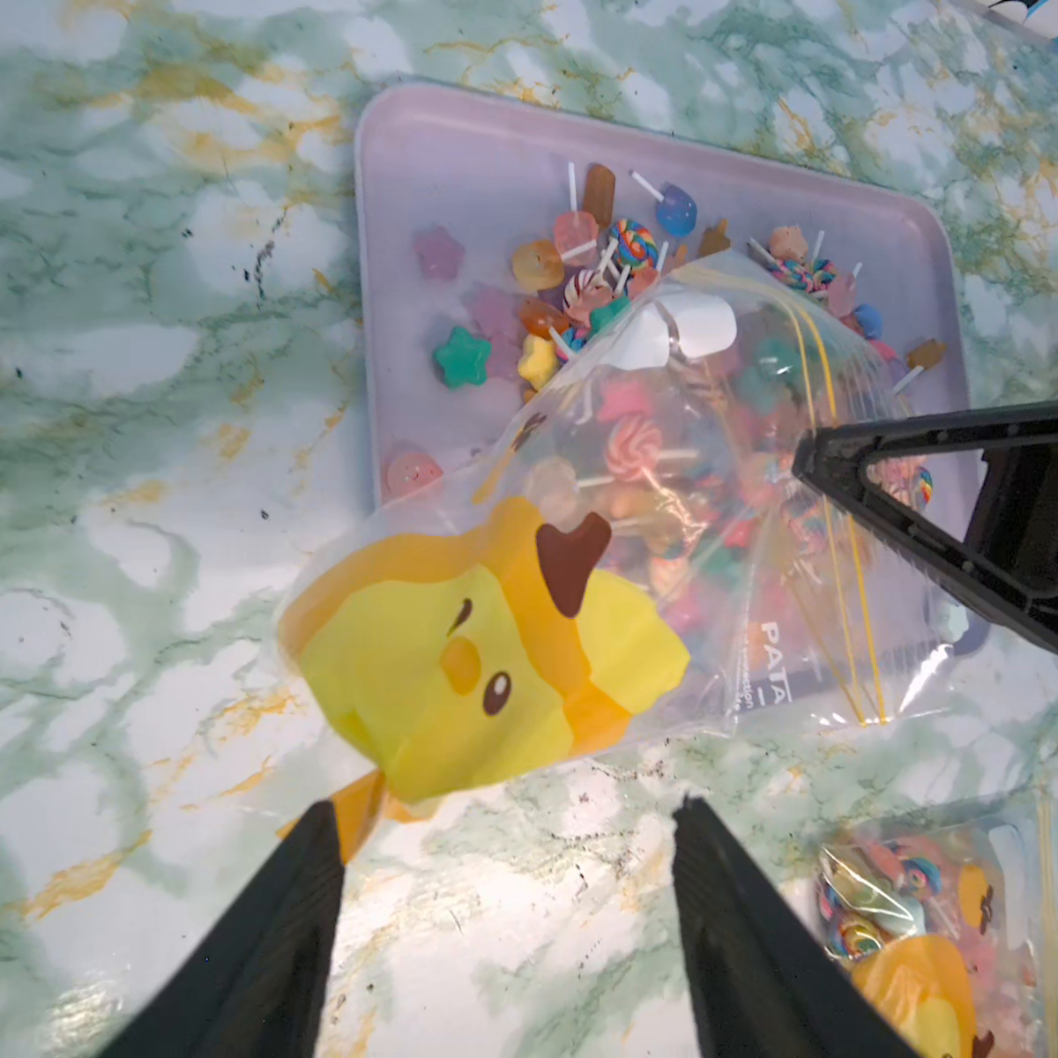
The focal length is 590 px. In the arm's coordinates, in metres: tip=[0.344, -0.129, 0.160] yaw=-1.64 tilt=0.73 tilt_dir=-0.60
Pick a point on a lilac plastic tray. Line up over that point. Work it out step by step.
Lilac plastic tray: at (448, 146)
Going straight down, the gripper lands at: (338, 691)
Offset right in the picture ≈ 0.039 m
Offset up in the picture ≈ 0.221 m
Picture right, in the arm's axes = (cos(yaw), sin(yaw)) = (cos(-1.64), sin(-1.64)) = (-0.069, -0.998)
Picture up, in the arm's axes = (-sin(yaw), cos(yaw)) = (0.998, -0.069)
Move = offset right × picture right + offset up × picture up = 0.039 × (-0.069, -0.998) + 0.221 × (0.998, -0.069) = (0.218, -0.054) m
New position = tip + move = (0.344, -0.129) + (0.218, -0.054) = (0.562, -0.183) m
Length of the move = √(0.218² + (-0.054)²) = 0.225 m
Already lined up (within 0.02 m)? 0.225 ≥ 0.02, so no
